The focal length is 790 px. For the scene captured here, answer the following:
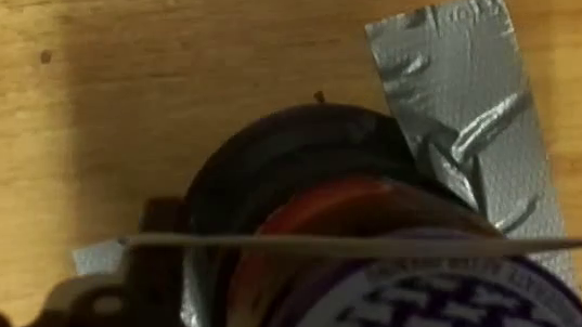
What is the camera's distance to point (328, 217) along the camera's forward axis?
0.576 feet

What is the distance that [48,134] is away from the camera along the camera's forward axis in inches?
10.14

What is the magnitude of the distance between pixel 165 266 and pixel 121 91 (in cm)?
14.1

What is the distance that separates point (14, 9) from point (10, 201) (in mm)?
64

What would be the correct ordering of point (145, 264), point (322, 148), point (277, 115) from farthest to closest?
point (277, 115) > point (322, 148) > point (145, 264)

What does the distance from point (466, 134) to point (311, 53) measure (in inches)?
2.30

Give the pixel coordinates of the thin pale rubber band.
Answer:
(416, 246)

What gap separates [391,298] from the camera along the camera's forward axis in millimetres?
140

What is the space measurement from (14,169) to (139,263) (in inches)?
5.79

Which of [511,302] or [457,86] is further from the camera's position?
[457,86]

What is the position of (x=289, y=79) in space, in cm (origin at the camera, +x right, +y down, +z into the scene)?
(-0.1, -2.8, 26.2)

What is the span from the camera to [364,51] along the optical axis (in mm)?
263

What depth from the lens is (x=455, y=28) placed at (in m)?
0.27

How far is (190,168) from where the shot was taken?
0.864 ft

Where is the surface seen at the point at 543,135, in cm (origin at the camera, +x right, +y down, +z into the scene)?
(8.5, -1.0, 27.3)

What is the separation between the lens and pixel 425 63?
26.5 centimetres

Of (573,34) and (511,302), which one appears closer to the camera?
(511,302)

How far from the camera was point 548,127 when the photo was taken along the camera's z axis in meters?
0.27
